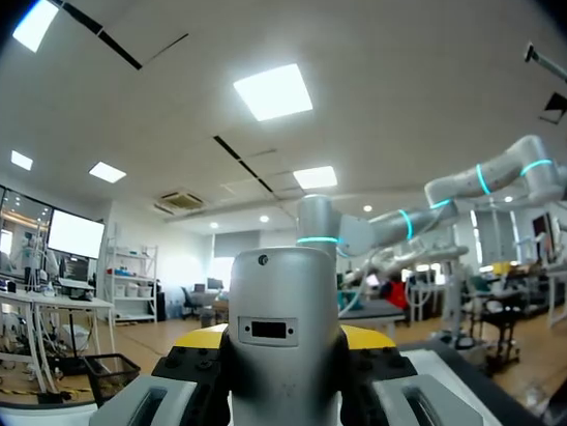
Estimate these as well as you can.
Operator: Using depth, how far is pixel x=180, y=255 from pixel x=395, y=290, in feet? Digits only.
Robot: 17.5
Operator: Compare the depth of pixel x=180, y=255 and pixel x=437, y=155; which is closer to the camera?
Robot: pixel x=437, y=155
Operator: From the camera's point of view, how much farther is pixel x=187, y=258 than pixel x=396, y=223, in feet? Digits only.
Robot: 16.6
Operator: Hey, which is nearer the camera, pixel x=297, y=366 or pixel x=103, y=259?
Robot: pixel x=297, y=366
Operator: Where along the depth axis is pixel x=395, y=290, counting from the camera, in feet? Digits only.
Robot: 11.9
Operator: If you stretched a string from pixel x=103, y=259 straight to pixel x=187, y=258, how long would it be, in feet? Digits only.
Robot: 8.4
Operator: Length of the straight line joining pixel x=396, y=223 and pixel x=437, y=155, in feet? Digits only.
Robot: 9.6
